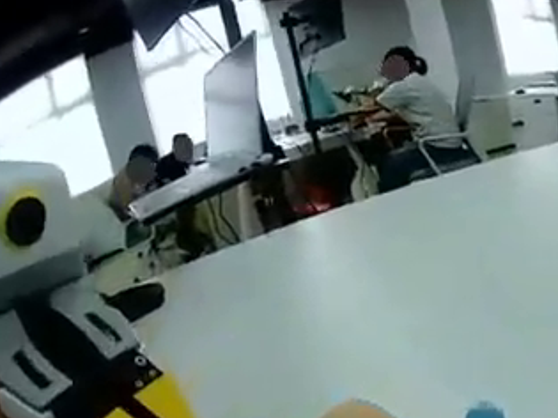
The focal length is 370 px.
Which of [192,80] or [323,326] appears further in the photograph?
[192,80]

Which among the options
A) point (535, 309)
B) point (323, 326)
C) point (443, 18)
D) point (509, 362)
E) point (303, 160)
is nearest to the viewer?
point (509, 362)

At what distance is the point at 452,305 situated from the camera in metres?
0.28

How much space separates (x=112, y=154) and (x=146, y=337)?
14.178 ft

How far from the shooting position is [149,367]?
160mm

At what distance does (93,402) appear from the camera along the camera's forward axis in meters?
0.13

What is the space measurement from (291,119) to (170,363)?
4.17 metres

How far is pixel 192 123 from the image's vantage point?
4.27 meters

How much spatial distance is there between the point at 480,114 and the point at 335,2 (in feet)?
7.65

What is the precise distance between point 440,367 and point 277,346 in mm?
145

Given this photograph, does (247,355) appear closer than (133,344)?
No

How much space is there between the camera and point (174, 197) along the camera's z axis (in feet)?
2.25

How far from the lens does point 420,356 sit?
9.31 inches

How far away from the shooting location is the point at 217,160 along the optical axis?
34.57 inches

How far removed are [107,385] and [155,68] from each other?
461.0cm

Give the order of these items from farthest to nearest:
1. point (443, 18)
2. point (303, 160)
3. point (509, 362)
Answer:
point (443, 18), point (303, 160), point (509, 362)

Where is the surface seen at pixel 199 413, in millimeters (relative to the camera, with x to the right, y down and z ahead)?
(-69, 153, 254)

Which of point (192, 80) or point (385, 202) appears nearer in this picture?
point (385, 202)

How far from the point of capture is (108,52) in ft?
13.14

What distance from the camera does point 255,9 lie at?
4.16 metres

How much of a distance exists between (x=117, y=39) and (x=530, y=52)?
5.46 m

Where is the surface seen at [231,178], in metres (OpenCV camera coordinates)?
(-0.086, -0.056, 0.661)

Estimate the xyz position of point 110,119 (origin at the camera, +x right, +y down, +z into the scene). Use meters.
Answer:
(-2.074, -1.121, 4.143)
